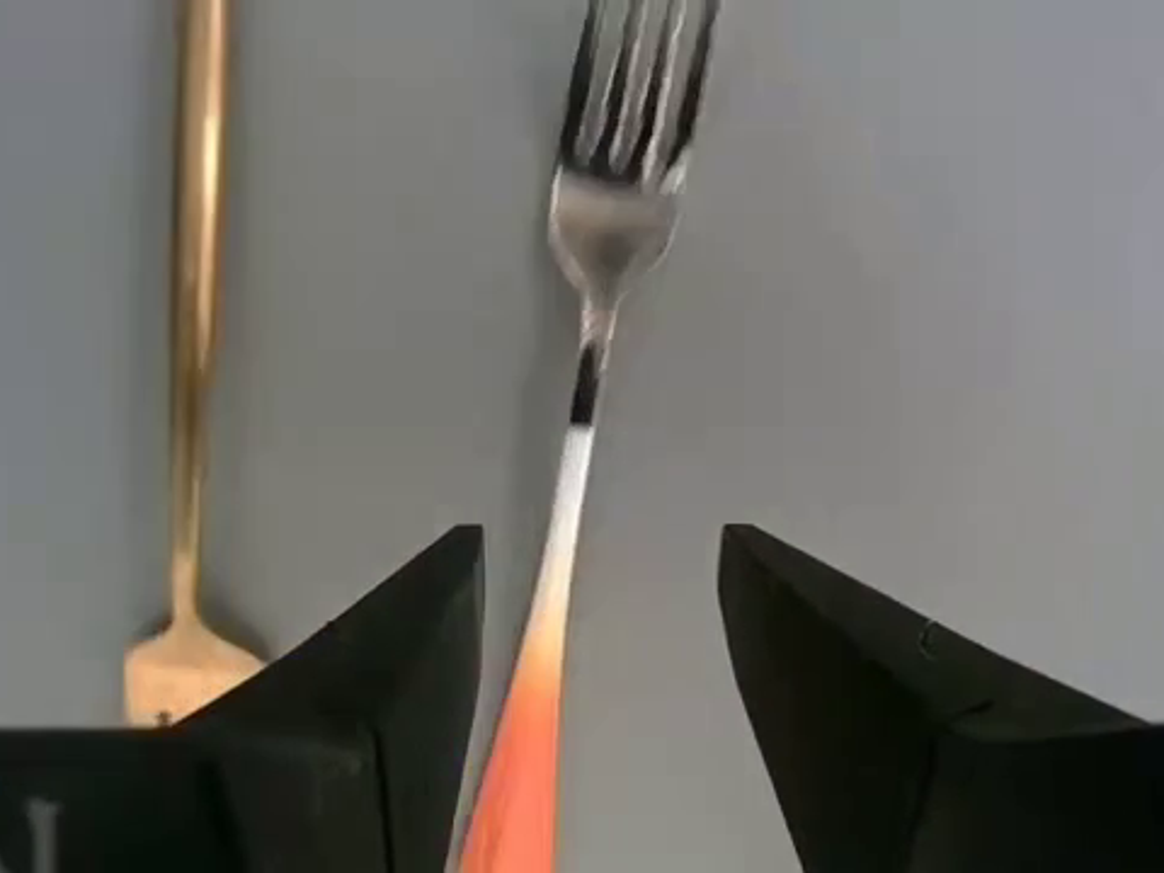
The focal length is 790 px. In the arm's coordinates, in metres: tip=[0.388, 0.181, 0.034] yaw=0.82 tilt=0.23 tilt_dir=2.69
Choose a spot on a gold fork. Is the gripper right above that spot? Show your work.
Gold fork: at (192, 367)
Going straight down, the gripper lands at: (622, 513)
Error right in the picture ≈ -0.074 m
Error up in the picture ≈ 0.027 m
Picture right, in the arm's axes = (cos(yaw), sin(yaw)) = (cos(0.82), sin(0.82)) = (0.682, 0.731)
Picture up, in the arm's axes = (-sin(yaw), cos(yaw)) = (-0.731, 0.682)
Move = error right * picture right + error up * picture up = -0.074 * (0.682, 0.731) + 0.027 * (-0.731, 0.682) = (-0.070, -0.036) m
Goal = tip + move = (0.388, 0.181) + (-0.070, -0.036) = (0.318, 0.145) m
Distance to move = sqrt((-0.070)^2 + (-0.036)^2) = 0.079 m
Lined up (within 0.02 m)? 0.079 >= 0.02, so no
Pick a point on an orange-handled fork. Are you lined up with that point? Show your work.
Orange-handled fork: at (575, 440)
Going straight down, the gripper lands at: (622, 513)
Error right in the picture ≈ -0.009 m
Error up in the picture ≈ 0.014 m
Picture right, in the arm's axes = (cos(yaw), sin(yaw)) = (cos(0.82), sin(0.82)) = (0.682, 0.731)
Picture up, in the arm's axes = (-sin(yaw), cos(yaw)) = (-0.731, 0.682)
Move = error right * picture right + error up * picture up = -0.009 * (0.682, 0.731) + 0.014 * (-0.731, 0.682) = (-0.016, 0.003) m
Goal = tip + move = (0.388, 0.181) + (-0.016, 0.003) = (0.372, 0.184) m
Distance to move = sqrt((-0.016)^2 + 0.003^2) = 0.016 m
Lined up (within 0.02 m)? 0.016 < 0.02, so yes
